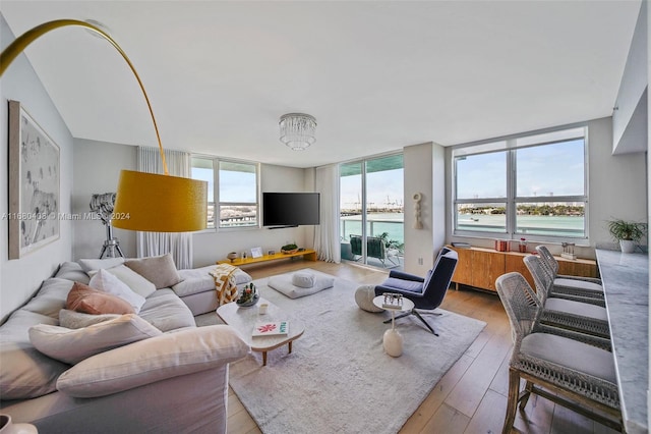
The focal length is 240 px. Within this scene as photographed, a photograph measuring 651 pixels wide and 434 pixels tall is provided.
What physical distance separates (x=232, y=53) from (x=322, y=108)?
3.72 ft

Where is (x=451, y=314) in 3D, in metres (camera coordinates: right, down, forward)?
(1.58, 1.22, 3.02)

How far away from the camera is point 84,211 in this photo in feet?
12.0

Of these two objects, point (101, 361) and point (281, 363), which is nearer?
point (101, 361)

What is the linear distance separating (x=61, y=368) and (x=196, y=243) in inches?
152

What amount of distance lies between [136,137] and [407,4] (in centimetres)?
404

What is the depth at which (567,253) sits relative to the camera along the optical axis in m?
3.17

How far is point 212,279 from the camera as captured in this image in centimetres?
315

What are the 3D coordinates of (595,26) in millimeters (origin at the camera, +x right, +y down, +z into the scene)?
(1666, -1171, 1484)

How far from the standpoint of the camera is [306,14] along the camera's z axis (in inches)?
54.4

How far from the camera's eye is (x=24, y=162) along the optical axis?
5.45 feet

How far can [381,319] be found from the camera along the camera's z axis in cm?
287

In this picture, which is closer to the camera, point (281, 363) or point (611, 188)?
point (281, 363)

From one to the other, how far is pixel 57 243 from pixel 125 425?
8.71ft

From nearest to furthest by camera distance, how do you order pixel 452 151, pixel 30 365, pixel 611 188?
pixel 30 365, pixel 611 188, pixel 452 151

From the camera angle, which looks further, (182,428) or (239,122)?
(239,122)

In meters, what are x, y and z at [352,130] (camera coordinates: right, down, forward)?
(0.38, -1.23, 3.43)

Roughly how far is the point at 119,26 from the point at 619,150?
4.68m

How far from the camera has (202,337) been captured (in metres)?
1.31

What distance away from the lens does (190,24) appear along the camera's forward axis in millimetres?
1446

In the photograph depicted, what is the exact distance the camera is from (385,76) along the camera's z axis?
79.4 inches

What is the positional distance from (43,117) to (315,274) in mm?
3614

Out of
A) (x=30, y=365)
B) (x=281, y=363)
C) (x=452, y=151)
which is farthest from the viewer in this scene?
(x=452, y=151)
